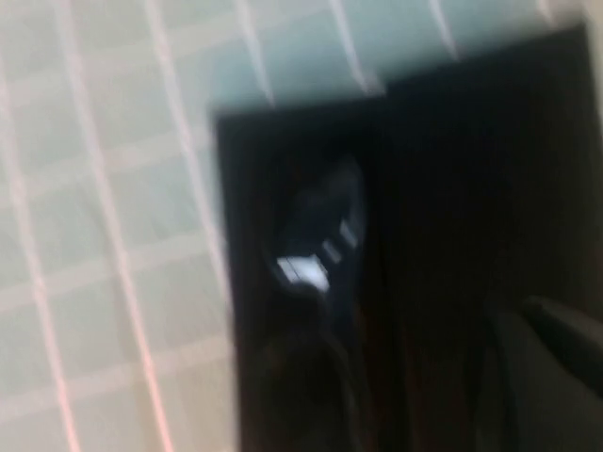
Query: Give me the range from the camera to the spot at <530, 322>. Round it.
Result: 10 cm.
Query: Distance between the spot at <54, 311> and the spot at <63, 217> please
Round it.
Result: 4 cm.
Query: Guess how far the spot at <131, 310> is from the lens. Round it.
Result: 24 cm.
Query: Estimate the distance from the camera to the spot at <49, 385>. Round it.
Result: 24 cm.
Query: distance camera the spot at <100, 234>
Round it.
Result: 25 cm.
